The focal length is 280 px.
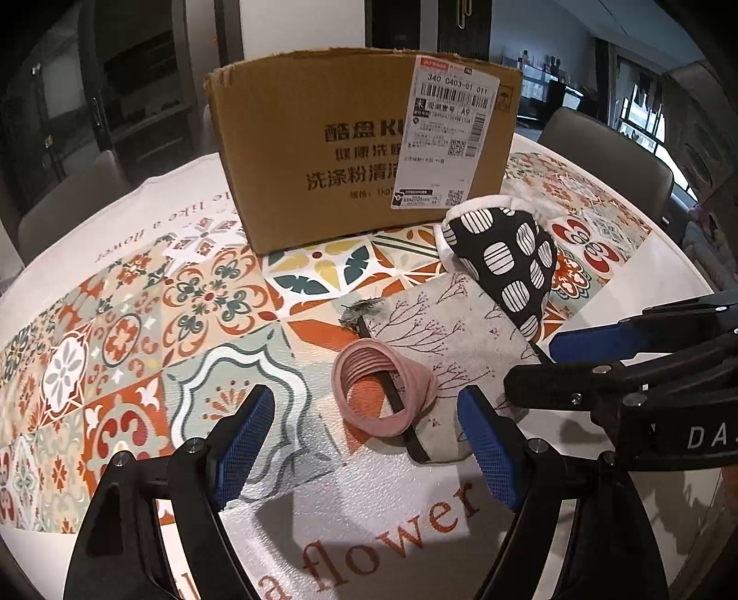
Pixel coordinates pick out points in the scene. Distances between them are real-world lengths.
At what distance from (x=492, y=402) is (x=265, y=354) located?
0.407 feet

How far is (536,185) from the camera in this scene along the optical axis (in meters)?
0.32

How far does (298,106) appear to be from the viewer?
0.431 ft

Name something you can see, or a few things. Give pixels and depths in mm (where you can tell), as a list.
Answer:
- black pouch (510,259): 137 mm
- cardboard box (323,153): 161 mm
- pink band (385,395)
- pale pouch (450,342): 143 mm

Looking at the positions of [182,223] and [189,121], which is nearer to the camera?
[182,223]

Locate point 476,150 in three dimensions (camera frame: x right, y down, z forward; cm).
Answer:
(8.8, -13.0, 18.7)

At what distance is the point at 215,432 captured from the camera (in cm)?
7.6

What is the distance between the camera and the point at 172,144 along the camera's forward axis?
2003 mm

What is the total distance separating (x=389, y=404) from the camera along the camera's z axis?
138 mm

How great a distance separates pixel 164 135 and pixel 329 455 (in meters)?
3.29

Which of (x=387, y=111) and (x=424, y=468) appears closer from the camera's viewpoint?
(x=424, y=468)

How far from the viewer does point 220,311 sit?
179 millimetres

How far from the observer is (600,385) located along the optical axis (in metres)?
0.06

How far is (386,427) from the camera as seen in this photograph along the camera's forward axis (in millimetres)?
112

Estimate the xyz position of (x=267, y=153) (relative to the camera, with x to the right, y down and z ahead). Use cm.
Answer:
(-6.1, -9.9, 14.9)

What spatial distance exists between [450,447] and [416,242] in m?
0.16

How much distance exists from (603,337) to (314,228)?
201 millimetres

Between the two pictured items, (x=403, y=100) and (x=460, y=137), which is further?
(x=460, y=137)
